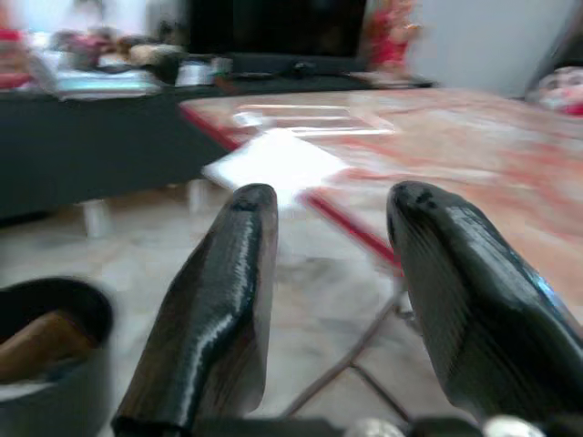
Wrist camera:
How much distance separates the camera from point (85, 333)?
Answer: about 85.1cm
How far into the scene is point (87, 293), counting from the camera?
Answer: about 82.4cm
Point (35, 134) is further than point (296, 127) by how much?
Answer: about 48.4cm
